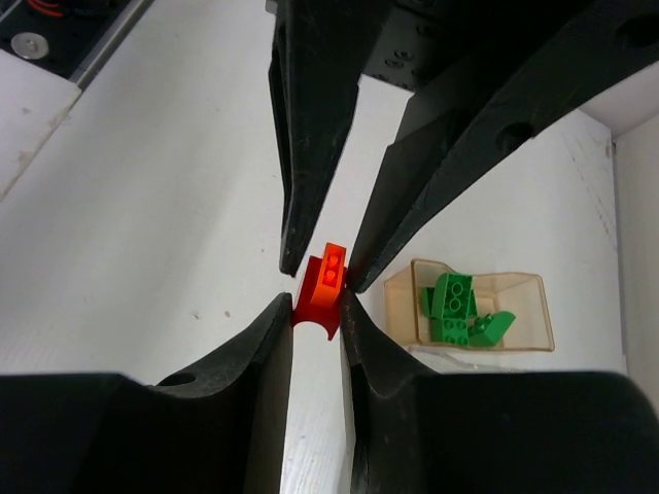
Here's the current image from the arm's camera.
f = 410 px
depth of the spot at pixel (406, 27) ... 11 cm
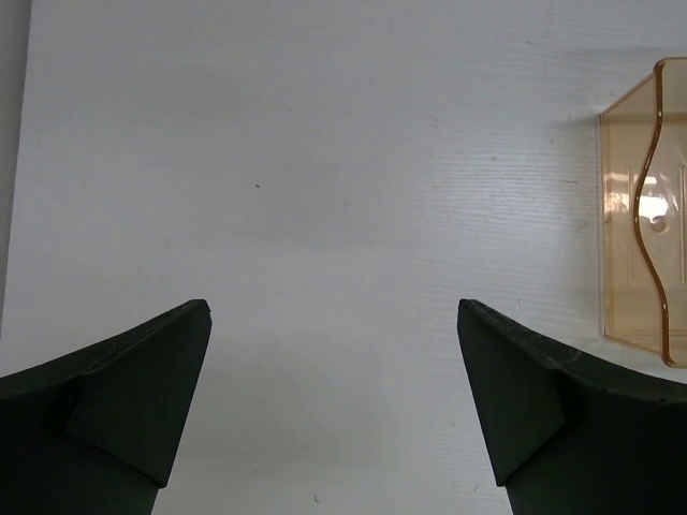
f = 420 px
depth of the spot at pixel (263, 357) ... 29 cm
